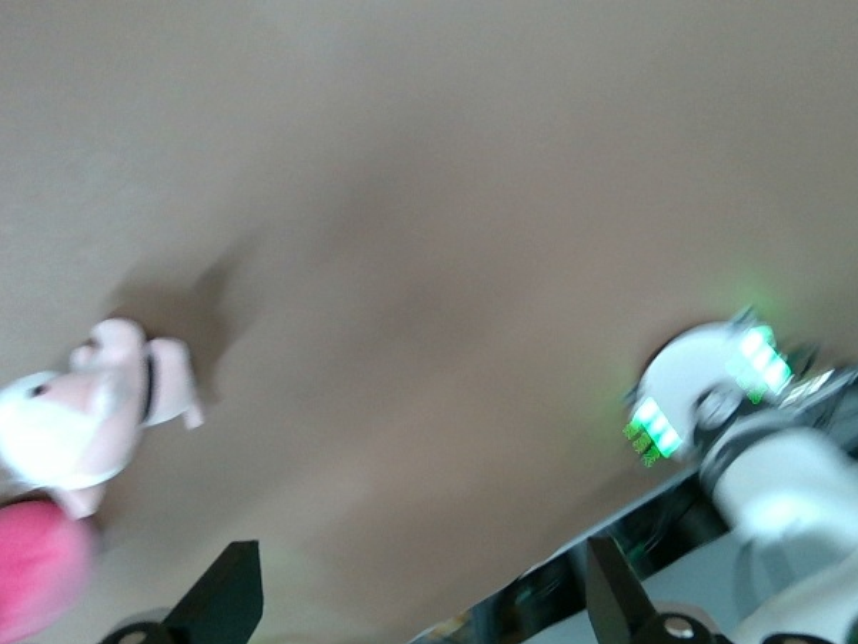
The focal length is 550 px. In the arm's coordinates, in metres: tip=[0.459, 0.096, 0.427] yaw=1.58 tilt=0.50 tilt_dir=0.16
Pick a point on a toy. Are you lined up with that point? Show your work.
Toy: pixel (72, 427)
Where the gripper would land: (403, 149)
Error right in the picture ≈ -0.293 m
Error up in the picture ≈ -0.175 m
Picture right, in the arm's axes = (cos(yaw), sin(yaw)) = (cos(1.58), sin(1.58)) = (-0.009, 1.000)
Picture up, in the arm's axes = (-sin(yaw), cos(yaw)) = (-1.000, -0.009)
Move = error right × picture right + error up × picture up = -0.293 × (-0.009, 1.000) + (-0.175) × (-1.000, -0.009) = (0.178, -0.291) m
Goal = tip + move = (0.459, 0.096) + (0.178, -0.291) = (0.637, -0.195) m
Distance to move = √(0.178² + (-0.291)²) = 0.341 m
Lined up (within 0.02 m)? 0.341 ≥ 0.02, so no
